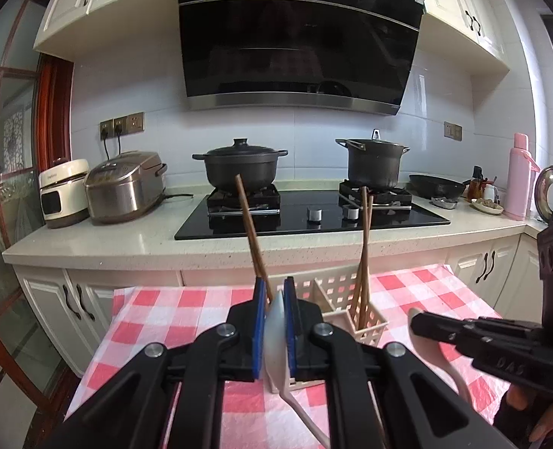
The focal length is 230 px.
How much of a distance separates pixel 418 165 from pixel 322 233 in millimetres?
920

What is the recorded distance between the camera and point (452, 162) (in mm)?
1091

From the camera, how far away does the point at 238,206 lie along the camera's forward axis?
67.6 centimetres

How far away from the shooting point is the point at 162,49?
2.478ft

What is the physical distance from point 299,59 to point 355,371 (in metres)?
0.917

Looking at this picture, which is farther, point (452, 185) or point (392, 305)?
point (452, 185)

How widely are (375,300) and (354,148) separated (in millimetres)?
506

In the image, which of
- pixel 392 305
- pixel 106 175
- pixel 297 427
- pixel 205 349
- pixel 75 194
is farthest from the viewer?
pixel 75 194

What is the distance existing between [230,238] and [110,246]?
0.319 metres

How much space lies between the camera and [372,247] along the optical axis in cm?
49.4

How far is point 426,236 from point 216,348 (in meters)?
0.600

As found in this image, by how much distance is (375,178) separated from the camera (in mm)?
705

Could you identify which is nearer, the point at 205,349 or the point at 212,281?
the point at 205,349

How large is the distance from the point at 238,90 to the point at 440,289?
3.010 feet

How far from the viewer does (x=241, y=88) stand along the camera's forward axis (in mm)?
776

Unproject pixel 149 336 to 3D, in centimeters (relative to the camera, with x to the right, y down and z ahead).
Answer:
(-22.9, 20.2, 34.3)

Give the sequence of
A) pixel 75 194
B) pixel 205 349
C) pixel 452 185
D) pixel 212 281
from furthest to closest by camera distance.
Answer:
1. pixel 452 185
2. pixel 75 194
3. pixel 212 281
4. pixel 205 349

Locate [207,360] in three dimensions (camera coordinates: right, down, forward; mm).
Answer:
(-22, 43, 63)

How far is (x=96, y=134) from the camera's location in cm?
84.2

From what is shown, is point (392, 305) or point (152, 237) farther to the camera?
point (152, 237)

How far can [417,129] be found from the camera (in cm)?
101.4

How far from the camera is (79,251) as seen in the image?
449 mm

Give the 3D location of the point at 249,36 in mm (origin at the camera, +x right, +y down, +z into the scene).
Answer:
(-93, -652, 617)
